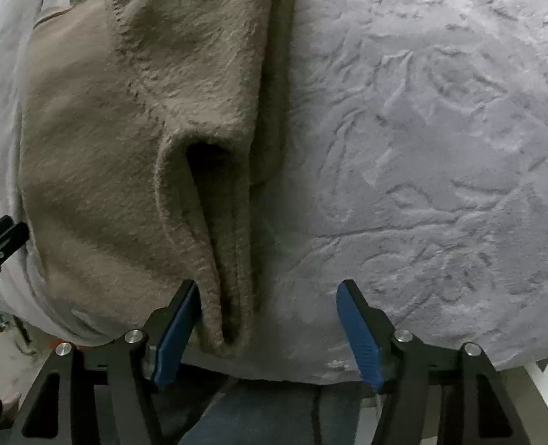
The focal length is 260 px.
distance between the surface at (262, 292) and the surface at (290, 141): 0.08 metres.
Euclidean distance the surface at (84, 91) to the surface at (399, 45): 0.17 metres.
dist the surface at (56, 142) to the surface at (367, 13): 0.19 metres.
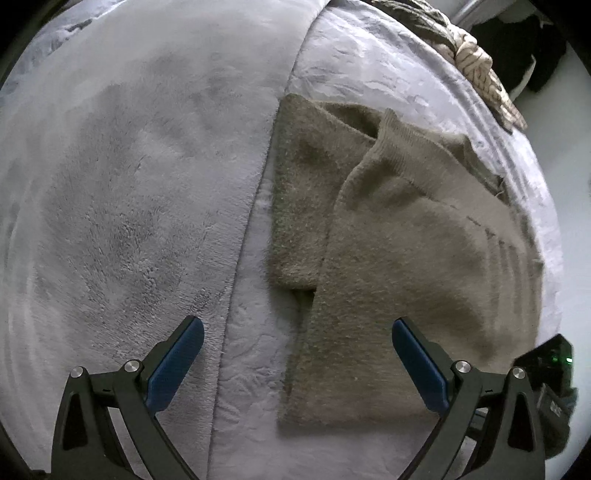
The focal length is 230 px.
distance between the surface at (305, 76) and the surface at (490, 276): 0.30 metres.
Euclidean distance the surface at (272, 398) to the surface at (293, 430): 0.03 metres.
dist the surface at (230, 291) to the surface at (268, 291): 0.02 metres.
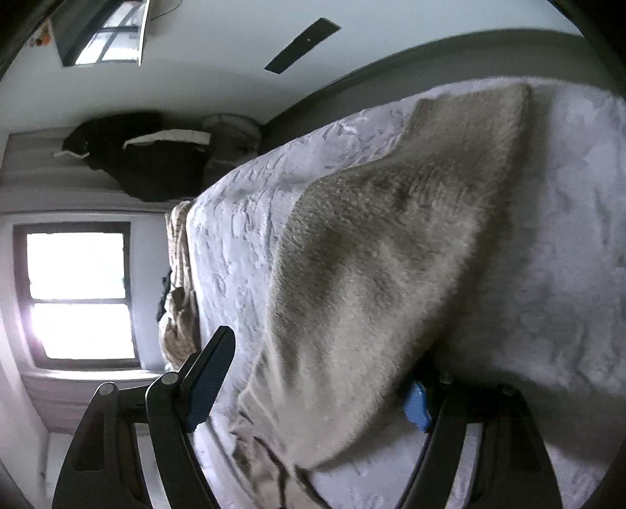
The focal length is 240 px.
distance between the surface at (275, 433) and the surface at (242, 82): 1.46 metres.
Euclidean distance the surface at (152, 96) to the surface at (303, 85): 0.91 metres.
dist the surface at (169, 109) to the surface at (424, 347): 1.73 metres.
